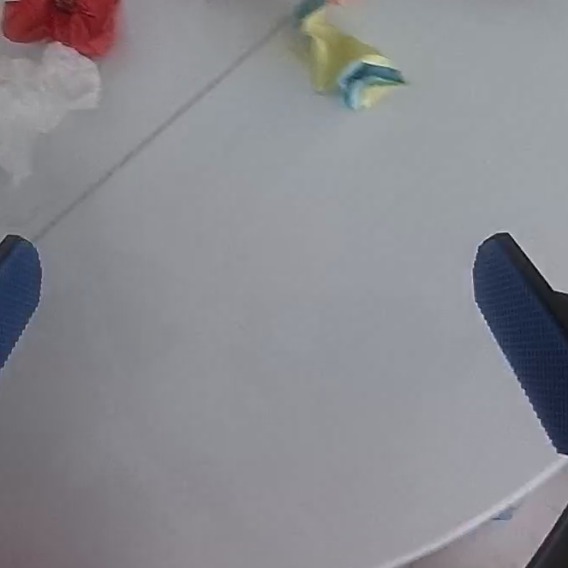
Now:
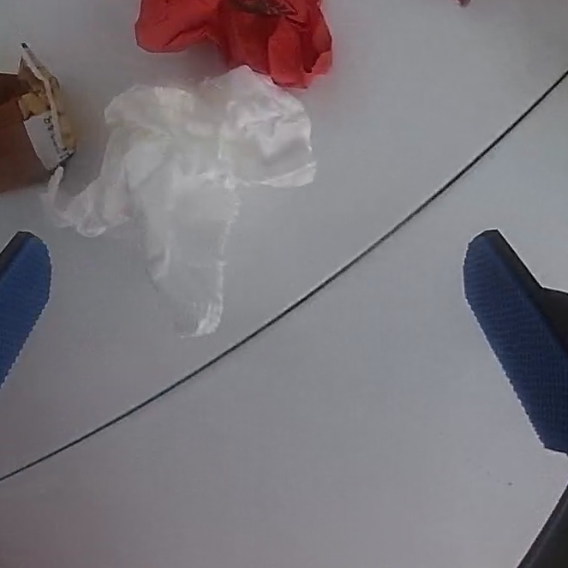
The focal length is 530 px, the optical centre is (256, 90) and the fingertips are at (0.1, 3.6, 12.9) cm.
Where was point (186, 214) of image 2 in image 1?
[19, 125]
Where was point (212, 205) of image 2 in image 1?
[35, 120]
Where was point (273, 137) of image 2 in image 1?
[74, 80]
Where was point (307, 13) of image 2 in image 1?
[98, 9]
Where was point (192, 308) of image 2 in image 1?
[15, 175]
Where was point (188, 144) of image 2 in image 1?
[24, 87]
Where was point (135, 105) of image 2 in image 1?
[0, 69]
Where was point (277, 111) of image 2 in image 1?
[75, 66]
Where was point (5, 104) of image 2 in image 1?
out of view
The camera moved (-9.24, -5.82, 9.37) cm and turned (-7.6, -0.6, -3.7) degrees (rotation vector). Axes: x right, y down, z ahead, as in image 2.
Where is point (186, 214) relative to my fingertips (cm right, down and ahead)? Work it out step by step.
In image 1: (19, 125)
Lens distortion: large, but it mostly cancels out here
With the camera's turn undone = (19, 125) rotated by (7.6, 0.6, 3.7) degrees = (26, 39)
Shift in y = 39 - 214 = -175 px
Pixels from centre = 39 - 90 = -51 px
Depth = (focal length * move down - pixels from centre * move ahead) / shift = (530 * (-5.82) - (-51) * 9.37) / (-175) = (-3084.6 - (-477.87)) / (-175) = -2606.73 / (-175) = 14.9 cm
Right of the camera = (x - centre x) * depth / focal length = (186 - 256) * 14.9 / 530 = -2.0 cm
Down from the camera = (y - centre y) * depth / focal length = (214 - 90) * 14.9 / 530 = 3.5 cm
Offset = (right, down, depth) - fingertips = (-2.0, 3.5, 14.9) - (0.1, 3.6, 12.9) = (-2.1, -0.1, 2.0) cm
Would the fingertips close on that exact spot? no
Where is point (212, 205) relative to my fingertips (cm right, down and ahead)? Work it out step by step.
In image 1: (35, 120)
Lens distortion: too large to triangulate
Depth ≈ 14.9 cm
Right of the camera = (x - centre x) * depth / focal length = (212 - 256) * 14.9 / 530 = -1.2 cm
Down from the camera = (y - centre y) * depth / focal length = (205 - 90) * 14.9 / 530 = 3.2 cm
Offset = (right, down, depth) - fingertips = (-1.2, 3.2, 14.9) - (0.1, 3.6, 12.9) = (-1.3, -0.4, 2.0) cm
Would the fingertips close on that exact spot? no
